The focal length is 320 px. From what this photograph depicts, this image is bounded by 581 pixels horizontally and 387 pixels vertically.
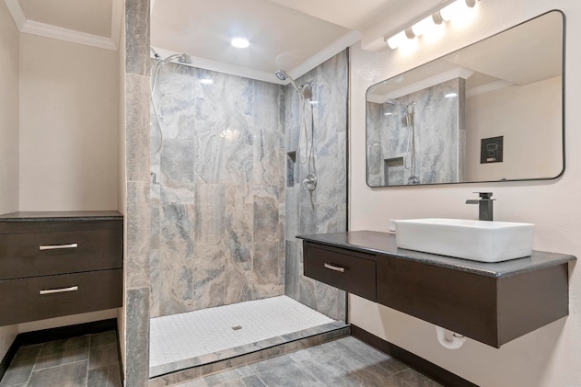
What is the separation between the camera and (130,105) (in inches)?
64.7

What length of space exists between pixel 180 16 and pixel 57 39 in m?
1.03

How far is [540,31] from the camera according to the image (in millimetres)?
1406

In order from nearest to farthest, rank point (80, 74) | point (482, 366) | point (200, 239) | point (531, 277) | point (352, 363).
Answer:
point (531, 277) → point (482, 366) → point (352, 363) → point (80, 74) → point (200, 239)

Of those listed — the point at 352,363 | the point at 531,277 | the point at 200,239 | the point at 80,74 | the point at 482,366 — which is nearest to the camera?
the point at 531,277

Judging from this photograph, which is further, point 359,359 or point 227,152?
point 227,152

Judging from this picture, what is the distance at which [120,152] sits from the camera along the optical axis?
7.84ft

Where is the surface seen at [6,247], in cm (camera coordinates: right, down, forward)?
(-148, 28, 168)

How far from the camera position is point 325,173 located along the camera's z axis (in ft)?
9.32

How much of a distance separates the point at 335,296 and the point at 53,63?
2834mm

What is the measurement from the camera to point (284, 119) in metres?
3.44

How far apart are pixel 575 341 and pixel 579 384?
17cm

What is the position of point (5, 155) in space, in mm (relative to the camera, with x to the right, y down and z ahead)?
(-1746, -231, 1960)

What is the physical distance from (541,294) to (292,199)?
2.34 metres

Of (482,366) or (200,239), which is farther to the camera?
(200,239)

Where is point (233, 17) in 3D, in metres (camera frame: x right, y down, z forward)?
(-0.39, -1.20, 2.18)

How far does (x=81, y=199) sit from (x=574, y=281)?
305cm

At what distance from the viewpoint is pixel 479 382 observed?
166cm

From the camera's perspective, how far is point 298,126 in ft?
10.6

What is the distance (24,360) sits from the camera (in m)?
2.06

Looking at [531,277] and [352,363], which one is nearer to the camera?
[531,277]

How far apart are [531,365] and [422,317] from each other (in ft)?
2.16

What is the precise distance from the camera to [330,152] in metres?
2.78
